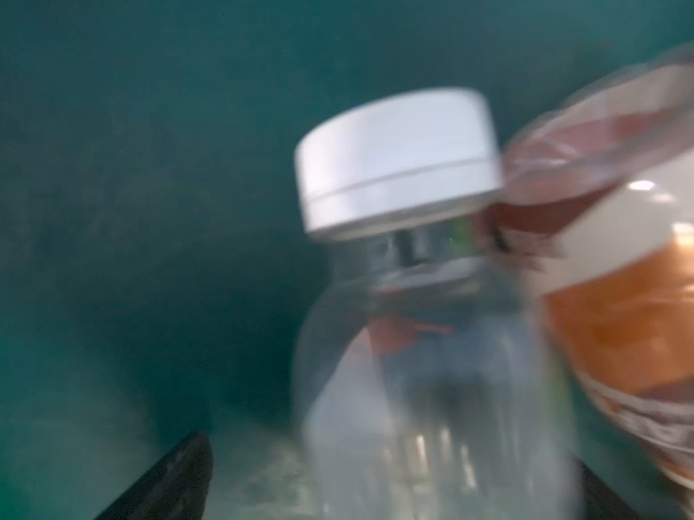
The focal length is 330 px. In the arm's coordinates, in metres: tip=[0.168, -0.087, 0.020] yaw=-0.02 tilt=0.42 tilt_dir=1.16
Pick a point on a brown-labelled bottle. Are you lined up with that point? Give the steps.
Brown-labelled bottle: at (687, 288)
Going straight down, the gripper lands at: (349, 406)
Error right in the image ~ 0.052 m
Error up in the image ~ 0.048 m
Image right, in the arm's axes = (cos(yaw), sin(yaw)) = (cos(-0.02), sin(-0.02)) = (1.000, -0.020)
Image up, in the arm's axes = (-sin(yaw), cos(yaw)) = (0.020, 1.000)
Move = error right * image right + error up * image up = 0.052 * (1.000, -0.020) + 0.048 * (0.020, 1.000) = (0.053, 0.047) m
Target = tip + move = (0.168, -0.087) + (0.053, 0.047) = (0.221, -0.040) m
Distance to move = sqrt(0.053**2 + 0.047**2) = 0.071 m
Lined up (within 0.02 m)? 0.071 >= 0.02, so no
